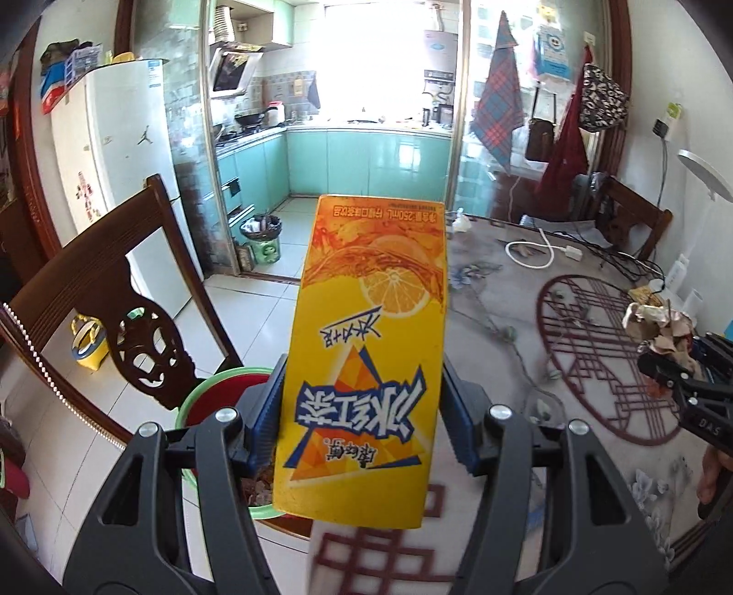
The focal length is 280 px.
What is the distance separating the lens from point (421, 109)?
2444 mm

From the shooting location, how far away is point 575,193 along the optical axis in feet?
3.308

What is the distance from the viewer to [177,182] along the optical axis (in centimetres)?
140.8

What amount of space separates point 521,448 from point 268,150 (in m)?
2.620

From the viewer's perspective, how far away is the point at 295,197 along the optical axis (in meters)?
2.815

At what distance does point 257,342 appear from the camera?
1.323 metres

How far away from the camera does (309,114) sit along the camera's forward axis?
2.659m

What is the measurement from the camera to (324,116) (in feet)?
8.806

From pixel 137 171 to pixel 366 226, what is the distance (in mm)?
1470

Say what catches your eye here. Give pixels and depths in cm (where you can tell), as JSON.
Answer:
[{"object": "yellow drink carton", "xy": [367, 348], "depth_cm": 9.5}, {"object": "dark wooden chair", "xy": [106, 311]}]

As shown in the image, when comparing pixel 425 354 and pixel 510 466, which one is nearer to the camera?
pixel 510 466

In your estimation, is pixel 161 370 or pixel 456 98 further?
pixel 456 98

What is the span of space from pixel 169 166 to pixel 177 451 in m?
1.646

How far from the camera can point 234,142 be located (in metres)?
1.764

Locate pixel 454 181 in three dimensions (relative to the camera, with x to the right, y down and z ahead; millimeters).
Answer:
(392, -467, 1135)

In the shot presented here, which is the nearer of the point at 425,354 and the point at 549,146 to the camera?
the point at 425,354

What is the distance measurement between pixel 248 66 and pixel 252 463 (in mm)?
2995

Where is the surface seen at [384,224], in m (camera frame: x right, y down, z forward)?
(0.008, -0.026, 0.113)
